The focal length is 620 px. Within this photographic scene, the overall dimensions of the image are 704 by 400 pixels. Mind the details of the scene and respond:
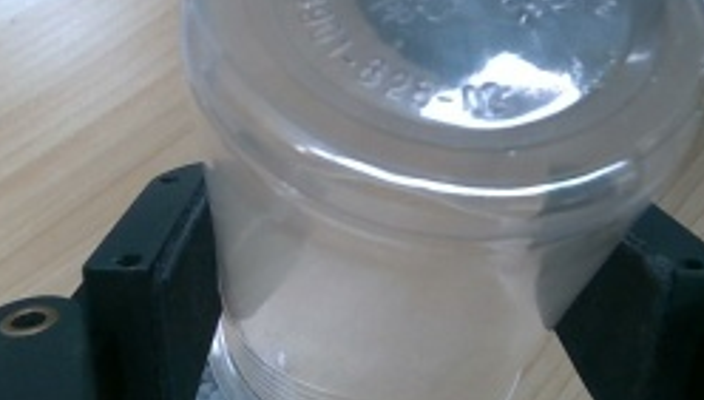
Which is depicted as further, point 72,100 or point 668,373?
point 72,100

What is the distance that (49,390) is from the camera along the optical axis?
6.1 centimetres

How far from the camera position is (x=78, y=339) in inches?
2.70

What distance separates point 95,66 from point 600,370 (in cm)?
30.1

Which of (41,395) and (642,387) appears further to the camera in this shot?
(642,387)

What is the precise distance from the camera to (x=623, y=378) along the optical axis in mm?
86

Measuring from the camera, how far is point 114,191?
28.4cm

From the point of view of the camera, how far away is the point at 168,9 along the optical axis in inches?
13.56

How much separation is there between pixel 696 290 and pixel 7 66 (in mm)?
336

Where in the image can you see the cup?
[424,163]

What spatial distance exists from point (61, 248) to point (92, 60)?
0.109 meters

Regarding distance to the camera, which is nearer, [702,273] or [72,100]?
[702,273]

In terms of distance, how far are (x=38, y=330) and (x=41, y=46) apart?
302 mm

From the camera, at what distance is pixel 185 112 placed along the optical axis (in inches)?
12.19

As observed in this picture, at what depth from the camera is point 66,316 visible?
72 mm

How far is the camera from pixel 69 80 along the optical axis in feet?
1.034

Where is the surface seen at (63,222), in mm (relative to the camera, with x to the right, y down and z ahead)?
(-130, 10, 275)

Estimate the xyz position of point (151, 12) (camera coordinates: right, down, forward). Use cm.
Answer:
(-11.1, -10.4, 34.2)
